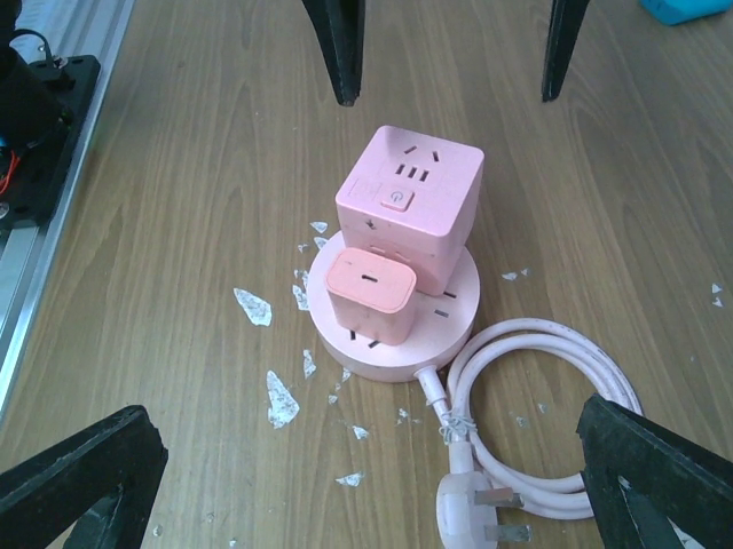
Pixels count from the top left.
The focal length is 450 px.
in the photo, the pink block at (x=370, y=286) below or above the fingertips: above
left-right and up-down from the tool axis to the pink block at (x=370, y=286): right: 0.1 cm / down: 2.7 cm
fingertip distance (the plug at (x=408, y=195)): 13.9 cm
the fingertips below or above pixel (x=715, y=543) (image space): above
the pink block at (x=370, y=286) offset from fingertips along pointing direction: 11.8 cm
